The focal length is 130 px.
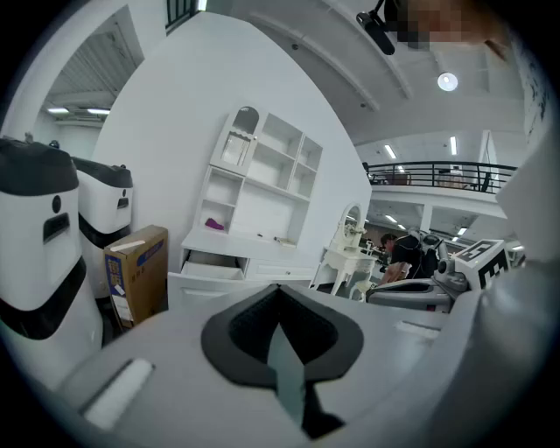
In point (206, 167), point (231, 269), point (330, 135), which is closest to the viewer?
point (231, 269)

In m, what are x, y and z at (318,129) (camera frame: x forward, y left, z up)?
(1.471, -0.521, 1.196)

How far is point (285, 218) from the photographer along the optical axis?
148.7 centimetres

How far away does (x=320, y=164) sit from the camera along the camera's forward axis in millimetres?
1282

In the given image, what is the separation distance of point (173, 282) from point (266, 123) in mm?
1423

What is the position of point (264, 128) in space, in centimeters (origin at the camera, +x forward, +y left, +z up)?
(118.9, 14.5, 96.8)

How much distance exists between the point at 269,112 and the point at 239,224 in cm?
107.1

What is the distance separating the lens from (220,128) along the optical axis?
101.2 centimetres

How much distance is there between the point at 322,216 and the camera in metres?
1.730

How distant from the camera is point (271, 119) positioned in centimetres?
103.8

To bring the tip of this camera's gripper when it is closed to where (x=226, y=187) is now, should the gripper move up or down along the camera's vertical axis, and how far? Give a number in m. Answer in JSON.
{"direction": "up", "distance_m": 0.372}

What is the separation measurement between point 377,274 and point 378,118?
5217mm

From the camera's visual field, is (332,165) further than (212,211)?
Yes

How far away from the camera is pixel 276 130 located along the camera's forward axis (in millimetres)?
1212

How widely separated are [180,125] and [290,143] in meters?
1.108

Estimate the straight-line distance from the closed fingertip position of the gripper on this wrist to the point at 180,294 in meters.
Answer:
0.517

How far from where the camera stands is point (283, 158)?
3.916 ft

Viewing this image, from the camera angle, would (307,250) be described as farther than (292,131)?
Yes

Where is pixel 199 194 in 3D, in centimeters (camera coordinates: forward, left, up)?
(105.4, 70.6, 24.1)

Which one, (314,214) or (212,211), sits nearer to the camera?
(212,211)

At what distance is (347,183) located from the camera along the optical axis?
186.3 cm

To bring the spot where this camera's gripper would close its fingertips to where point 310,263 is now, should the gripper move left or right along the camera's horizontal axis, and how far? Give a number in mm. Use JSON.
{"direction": "right", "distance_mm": 237}

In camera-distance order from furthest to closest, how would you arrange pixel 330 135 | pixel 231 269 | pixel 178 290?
pixel 330 135, pixel 231 269, pixel 178 290

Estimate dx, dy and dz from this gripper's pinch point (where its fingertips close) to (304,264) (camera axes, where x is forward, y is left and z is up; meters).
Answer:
(0.850, -0.190, -0.272)

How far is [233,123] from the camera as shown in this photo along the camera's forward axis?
0.866m

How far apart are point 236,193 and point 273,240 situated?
1.951 ft

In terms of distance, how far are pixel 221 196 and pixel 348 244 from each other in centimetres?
199.1
